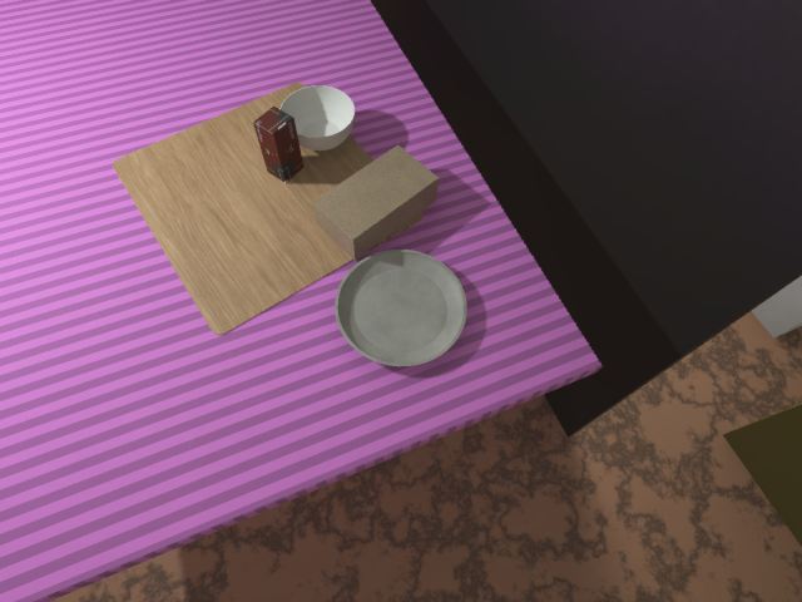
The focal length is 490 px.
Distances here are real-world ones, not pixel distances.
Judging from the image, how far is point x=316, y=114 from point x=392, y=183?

About 22.6 cm.

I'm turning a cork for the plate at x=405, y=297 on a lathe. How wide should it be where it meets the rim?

About 17.0 cm.

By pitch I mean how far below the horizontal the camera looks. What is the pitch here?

About 62°.

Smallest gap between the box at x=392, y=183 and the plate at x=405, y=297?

About 1.3 cm.

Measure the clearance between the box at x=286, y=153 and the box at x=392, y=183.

About 9.4 cm.

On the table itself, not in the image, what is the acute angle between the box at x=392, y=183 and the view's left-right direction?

About 43°.

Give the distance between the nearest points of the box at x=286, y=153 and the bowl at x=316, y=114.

About 0.7 cm.

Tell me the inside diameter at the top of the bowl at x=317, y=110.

About 11.6 cm.

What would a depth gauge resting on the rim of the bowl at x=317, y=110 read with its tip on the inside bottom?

About 5.1 cm.

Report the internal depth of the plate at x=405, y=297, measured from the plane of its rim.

About 1.4 cm.

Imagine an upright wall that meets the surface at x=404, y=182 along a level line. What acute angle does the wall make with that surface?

About 90°.

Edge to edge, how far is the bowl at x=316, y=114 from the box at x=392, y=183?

About 7.4 cm.

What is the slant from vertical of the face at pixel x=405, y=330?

About 90°.

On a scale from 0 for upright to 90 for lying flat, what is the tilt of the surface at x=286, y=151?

About 0°.

